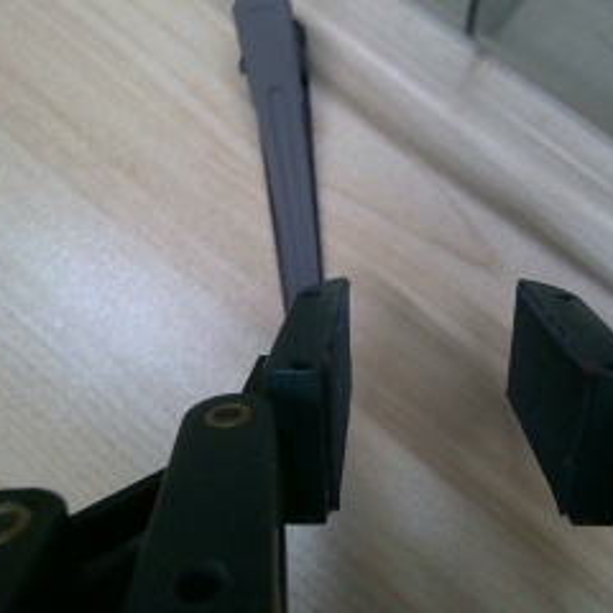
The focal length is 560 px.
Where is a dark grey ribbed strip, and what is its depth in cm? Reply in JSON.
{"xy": [284, 141], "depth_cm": 11.6}
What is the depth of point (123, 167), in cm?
12.4
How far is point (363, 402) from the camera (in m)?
0.117
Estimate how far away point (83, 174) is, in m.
0.124
